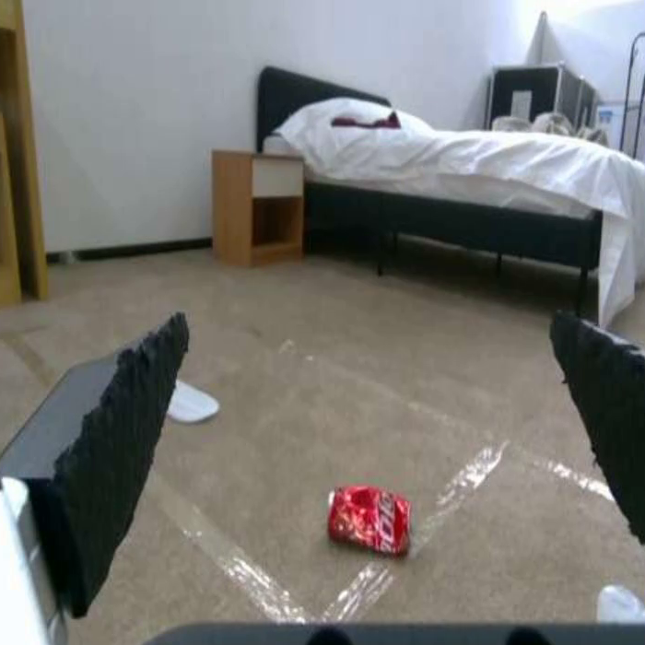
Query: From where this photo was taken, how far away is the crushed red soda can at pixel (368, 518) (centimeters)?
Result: about 71.1 cm
